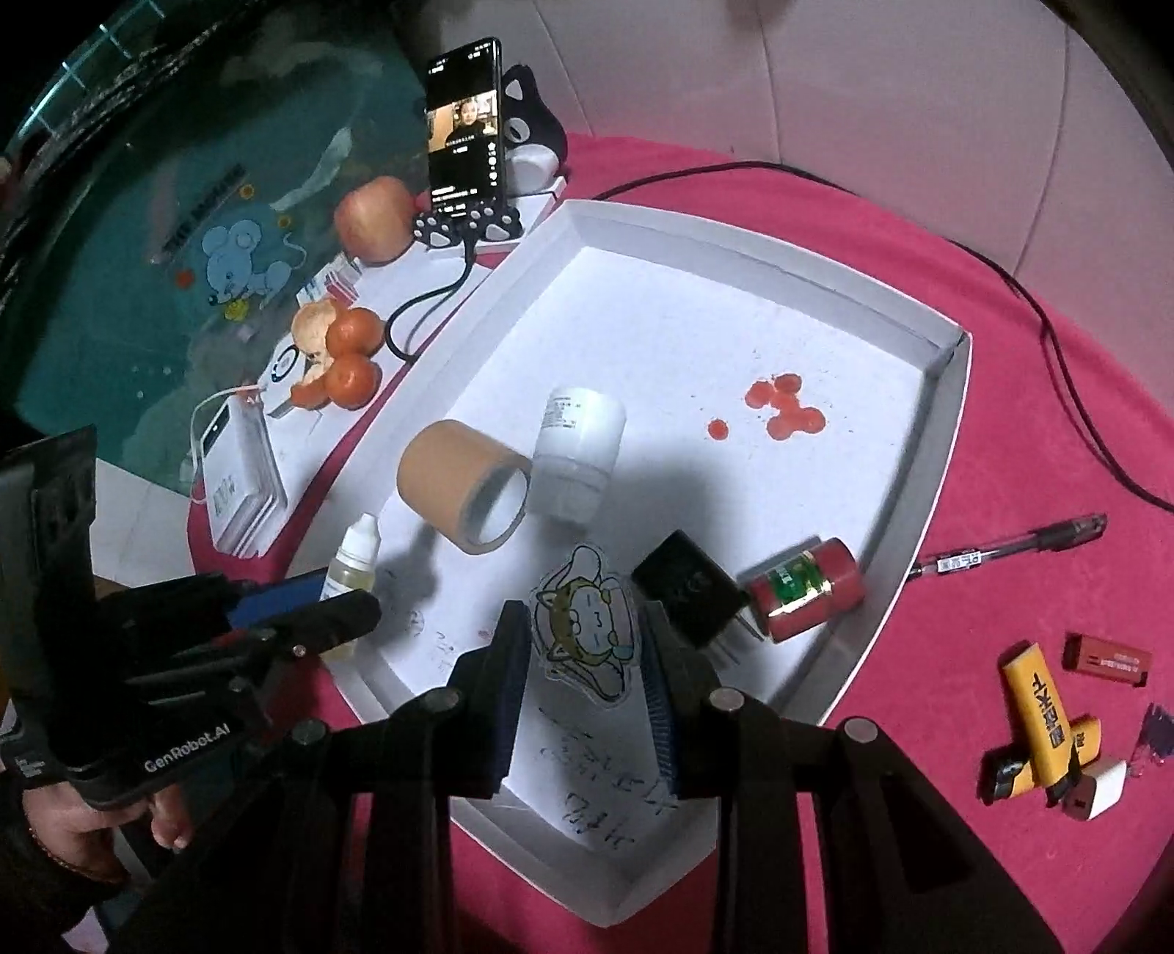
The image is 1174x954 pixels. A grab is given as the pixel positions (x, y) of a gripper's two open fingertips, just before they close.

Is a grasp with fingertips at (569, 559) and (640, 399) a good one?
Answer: Yes

